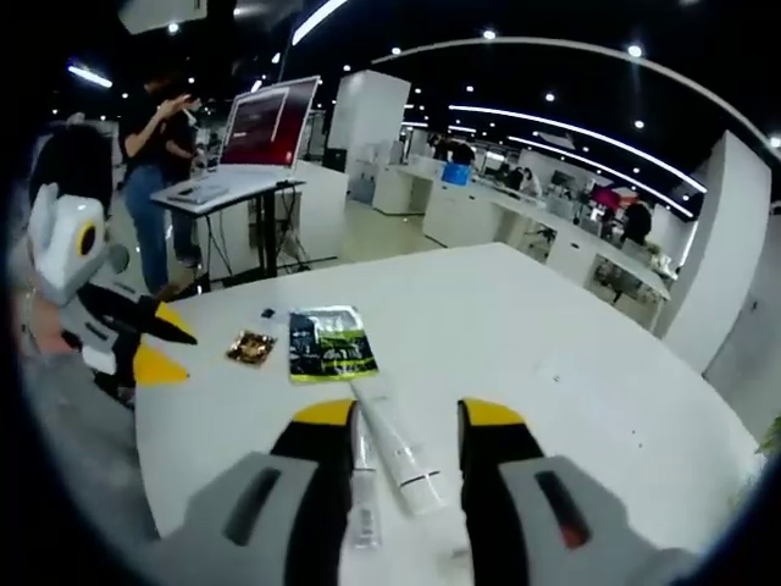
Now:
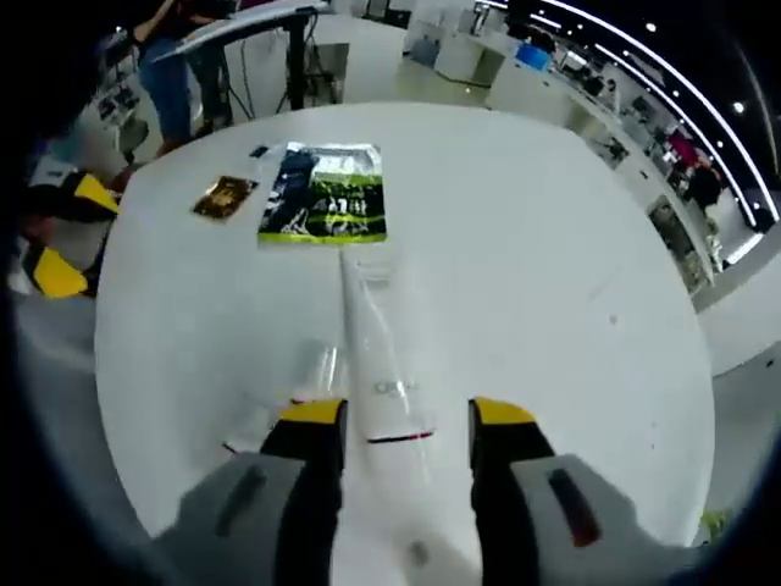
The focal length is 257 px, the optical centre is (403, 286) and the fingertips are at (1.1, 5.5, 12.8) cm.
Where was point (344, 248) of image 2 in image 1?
[352, 381]
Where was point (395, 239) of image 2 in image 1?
[385, 372]
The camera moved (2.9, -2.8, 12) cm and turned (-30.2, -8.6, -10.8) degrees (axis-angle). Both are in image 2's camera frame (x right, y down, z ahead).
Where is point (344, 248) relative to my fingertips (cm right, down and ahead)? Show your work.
Match in image 1: (352, 381)
Lens distortion: too large to triangulate
Depth ≈ 21.5 cm
Right of the camera ≈ -5.1 cm
Down from the camera ≈ -3.3 cm
From the fingertips = (right, down, depth) - fingertips = (-5.1, -3.3, 21.5) - (1.1, 5.5, 12.8) = (-6.2, -8.8, 8.7) cm
Is that point where the fingertips would close? no
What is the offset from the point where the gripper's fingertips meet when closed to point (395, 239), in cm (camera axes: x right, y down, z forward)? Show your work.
Match in image 1: (385, 372)
Lens distortion: too large to triangulate
Depth ≈ 23.0 cm
Right of the camera = (x - centre x) × depth / focal length = (395 - 403) × 23.0 / 257 = -0.7 cm
Down from the camera = (y - centre y) × depth / focal length = (239 - 286) × 23.0 / 257 = -4.2 cm
From the fingertips = (right, down, depth) - fingertips = (-0.7, -4.2, 23.0) - (1.1, 5.5, 12.8) = (-1.8, -9.7, 10.2) cm
Is that point where the fingertips would close? no
